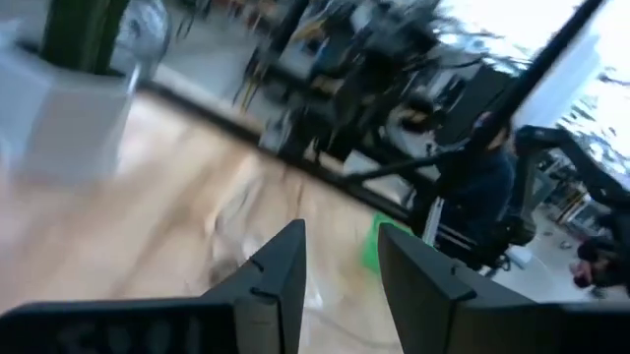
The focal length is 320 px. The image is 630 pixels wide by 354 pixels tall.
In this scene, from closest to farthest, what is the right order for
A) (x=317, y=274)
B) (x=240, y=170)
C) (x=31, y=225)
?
(x=31, y=225) < (x=317, y=274) < (x=240, y=170)

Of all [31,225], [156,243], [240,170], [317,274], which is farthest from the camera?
[240,170]

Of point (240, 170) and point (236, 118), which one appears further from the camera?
point (236, 118)

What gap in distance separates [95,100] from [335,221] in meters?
0.407

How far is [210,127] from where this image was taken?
596mm

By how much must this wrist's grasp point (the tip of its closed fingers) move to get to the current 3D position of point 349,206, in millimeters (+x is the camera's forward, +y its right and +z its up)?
(558, 57, -36)

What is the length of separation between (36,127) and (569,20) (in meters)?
0.843

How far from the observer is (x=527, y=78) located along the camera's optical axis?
616 millimetres

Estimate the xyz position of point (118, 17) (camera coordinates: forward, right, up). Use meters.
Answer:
(0.343, -0.217, 0.178)

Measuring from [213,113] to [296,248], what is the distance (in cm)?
61.5

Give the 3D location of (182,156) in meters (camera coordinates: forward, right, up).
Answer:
(0.486, -0.207, 0.036)

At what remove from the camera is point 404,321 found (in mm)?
85

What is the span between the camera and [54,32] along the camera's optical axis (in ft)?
1.045

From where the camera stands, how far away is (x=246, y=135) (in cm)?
65.2

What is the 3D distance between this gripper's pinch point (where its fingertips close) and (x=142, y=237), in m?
0.313

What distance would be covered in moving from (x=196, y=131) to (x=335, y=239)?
1.013 ft

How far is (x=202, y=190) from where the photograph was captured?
0.456 m

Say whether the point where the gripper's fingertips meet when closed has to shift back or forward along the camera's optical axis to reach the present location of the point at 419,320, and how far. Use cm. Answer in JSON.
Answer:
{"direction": "back", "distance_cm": 3.4}

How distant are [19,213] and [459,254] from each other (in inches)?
32.51

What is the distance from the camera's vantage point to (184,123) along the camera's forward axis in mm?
560

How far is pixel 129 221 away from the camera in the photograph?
35.1cm

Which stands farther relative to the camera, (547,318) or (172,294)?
(172,294)

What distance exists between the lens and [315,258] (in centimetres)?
48.6

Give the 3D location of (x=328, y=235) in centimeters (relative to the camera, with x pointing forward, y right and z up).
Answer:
(54.8, 1.8, -9.4)

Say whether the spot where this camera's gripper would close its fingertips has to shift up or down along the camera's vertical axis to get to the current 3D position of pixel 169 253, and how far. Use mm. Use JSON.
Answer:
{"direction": "down", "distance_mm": 61}

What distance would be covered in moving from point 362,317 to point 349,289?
0.143 ft

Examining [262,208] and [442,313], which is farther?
[262,208]
